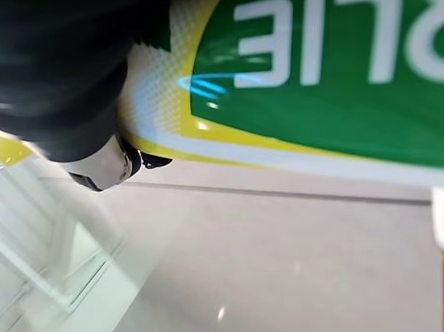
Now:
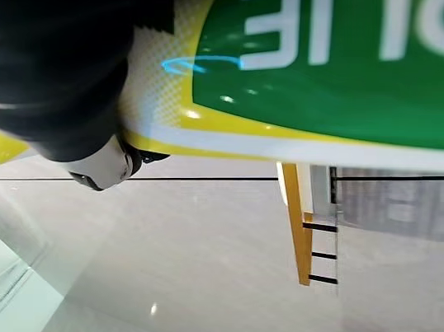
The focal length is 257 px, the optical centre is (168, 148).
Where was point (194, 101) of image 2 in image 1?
moved
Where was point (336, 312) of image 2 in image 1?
out of view
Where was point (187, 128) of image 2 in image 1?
moved
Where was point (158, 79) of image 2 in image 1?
moved
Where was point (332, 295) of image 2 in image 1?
out of view
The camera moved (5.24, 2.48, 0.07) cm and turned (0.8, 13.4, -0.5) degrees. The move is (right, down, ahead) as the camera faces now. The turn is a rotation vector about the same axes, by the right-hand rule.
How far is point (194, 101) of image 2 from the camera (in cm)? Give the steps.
In image 1: it moved, so can't triangulate
Estimated depth ≈ 8.3 cm
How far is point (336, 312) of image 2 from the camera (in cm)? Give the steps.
In image 1: out of view, so can't triangulate
Estimated depth ≈ 66.4 cm
